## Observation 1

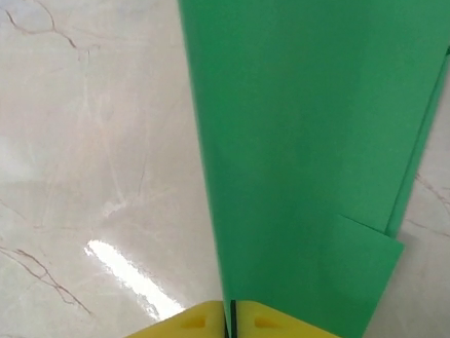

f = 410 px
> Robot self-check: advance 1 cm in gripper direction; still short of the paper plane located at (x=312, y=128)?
yes
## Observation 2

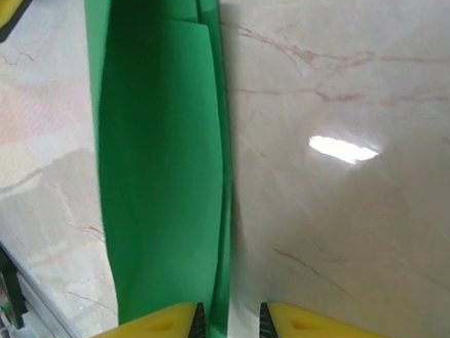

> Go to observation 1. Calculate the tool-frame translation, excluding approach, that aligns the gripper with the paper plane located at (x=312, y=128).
That's 2.0 cm right and 3.7 cm up.
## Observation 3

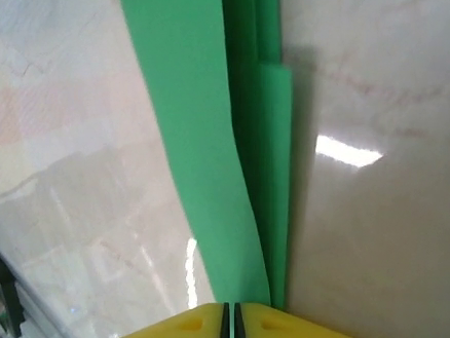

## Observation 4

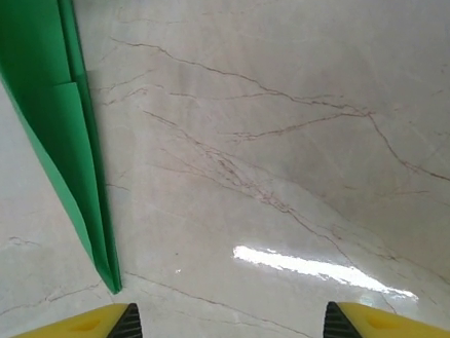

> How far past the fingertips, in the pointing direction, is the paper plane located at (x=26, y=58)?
10.5 cm in the pointing direction.
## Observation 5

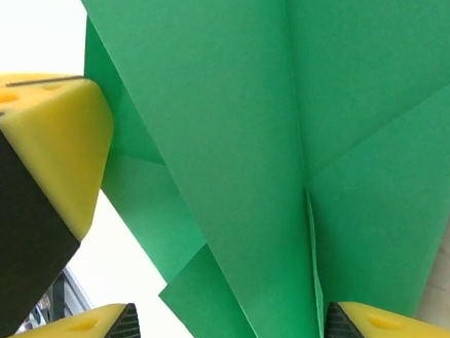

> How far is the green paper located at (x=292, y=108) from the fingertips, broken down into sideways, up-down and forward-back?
Looks like 1.6 cm right, 4.1 cm up and 3.4 cm forward.
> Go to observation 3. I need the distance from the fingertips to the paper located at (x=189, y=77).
5.6 cm in a straight line.
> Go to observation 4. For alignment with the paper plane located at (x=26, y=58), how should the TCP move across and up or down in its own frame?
The offset is 8.6 cm left and 4.0 cm up.
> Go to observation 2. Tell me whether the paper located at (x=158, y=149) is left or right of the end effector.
left
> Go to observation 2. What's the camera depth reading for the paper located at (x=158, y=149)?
Maybe 9.6 cm.
